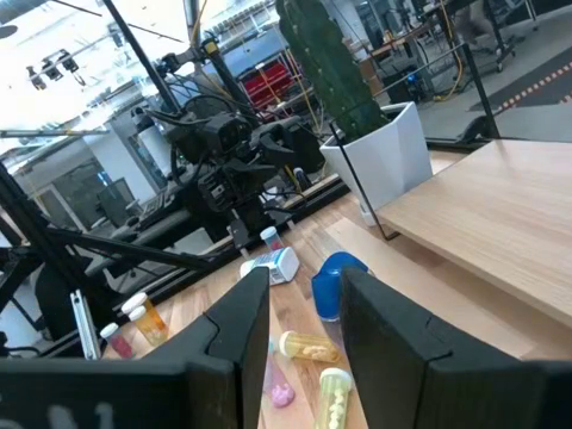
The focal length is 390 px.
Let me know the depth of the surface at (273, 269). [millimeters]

Roughly 540 millimeters.

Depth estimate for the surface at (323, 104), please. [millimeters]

Depth: 545 millimeters.

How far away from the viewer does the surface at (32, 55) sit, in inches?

It's 142.5 inches away.

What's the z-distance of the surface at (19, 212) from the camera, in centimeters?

About 62.5 centimeters.

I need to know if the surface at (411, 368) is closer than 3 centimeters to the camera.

No

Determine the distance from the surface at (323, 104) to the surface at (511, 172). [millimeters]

About 251 millimeters apart.

